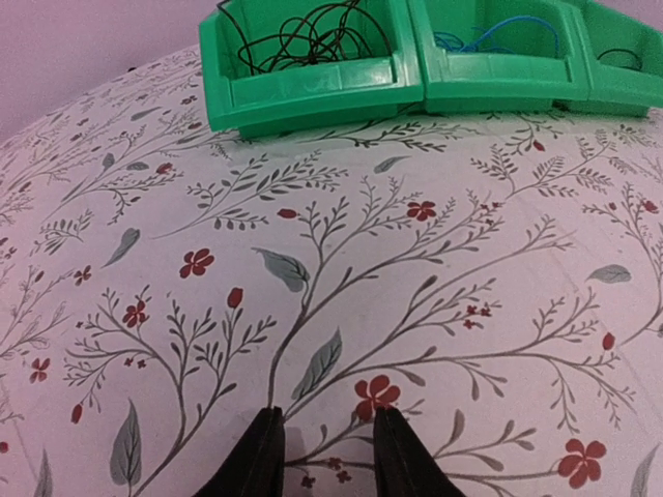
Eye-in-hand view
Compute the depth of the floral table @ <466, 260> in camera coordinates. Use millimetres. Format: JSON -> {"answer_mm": 136}
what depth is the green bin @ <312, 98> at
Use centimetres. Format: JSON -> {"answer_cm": 18}
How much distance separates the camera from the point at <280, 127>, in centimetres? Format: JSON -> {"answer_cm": 21}
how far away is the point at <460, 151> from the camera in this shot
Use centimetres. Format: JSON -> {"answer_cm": 19}
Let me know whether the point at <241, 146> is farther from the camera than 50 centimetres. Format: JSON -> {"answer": false}
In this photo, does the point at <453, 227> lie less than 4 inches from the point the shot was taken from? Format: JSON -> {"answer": false}
